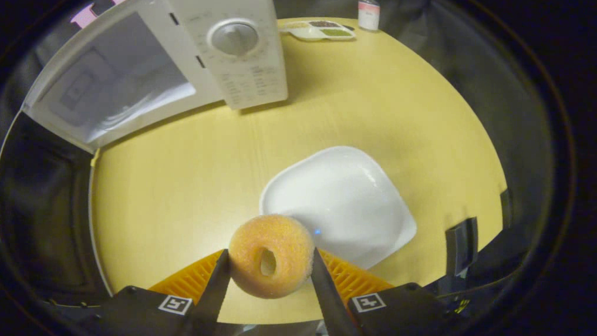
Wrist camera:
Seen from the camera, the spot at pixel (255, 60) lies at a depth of 16.1 cm.
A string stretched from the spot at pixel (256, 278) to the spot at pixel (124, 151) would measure 34.0 cm.
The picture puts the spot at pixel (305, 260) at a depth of 11.7 cm.
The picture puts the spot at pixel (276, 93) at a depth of 22.2 cm.
